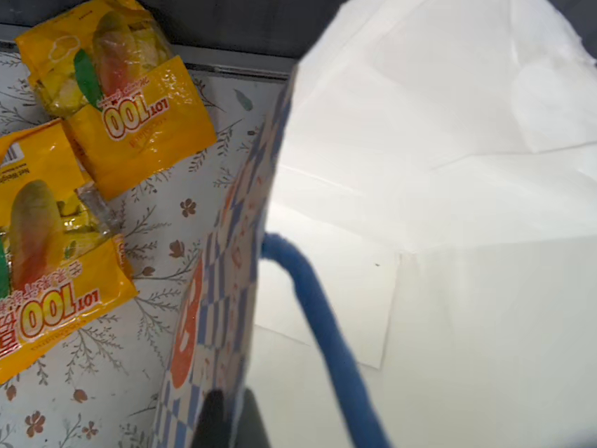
the spot at (59,164) depth value ... 375 mm
range to the spot at (83,220) ... 378 mm
range to the spot at (89,417) ... 401 mm
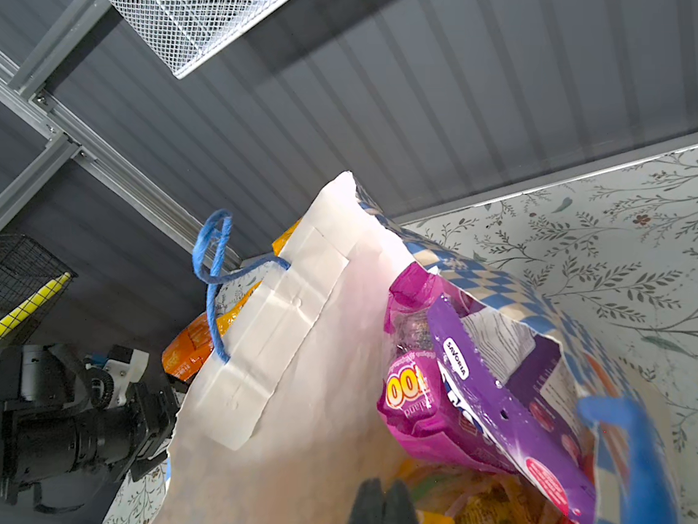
the spot at (208,434) depth value ... 253 mm
range to the spot at (129,75) ... 665 mm
range to the spot at (109,109) ... 738 mm
